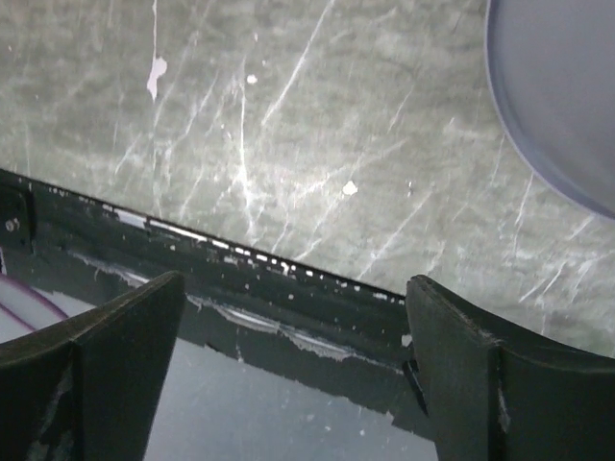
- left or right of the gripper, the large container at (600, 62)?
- Right
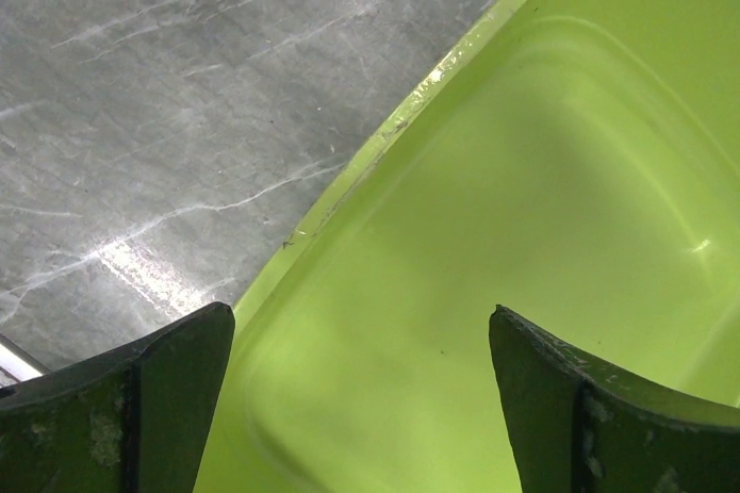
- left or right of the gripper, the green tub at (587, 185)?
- Right
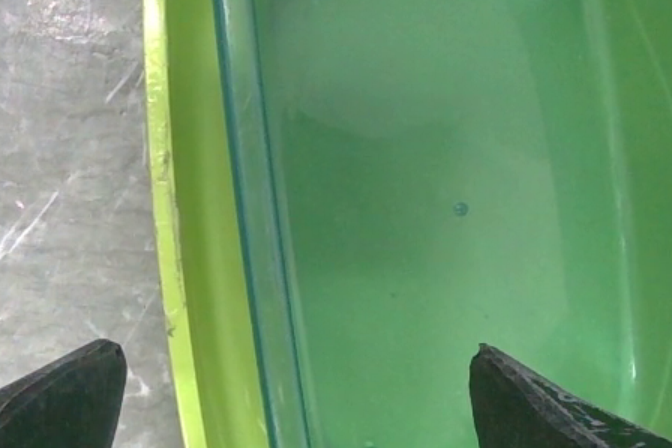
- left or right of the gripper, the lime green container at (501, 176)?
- Right
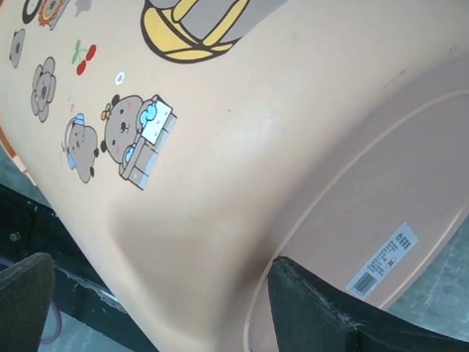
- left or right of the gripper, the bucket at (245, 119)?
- Right
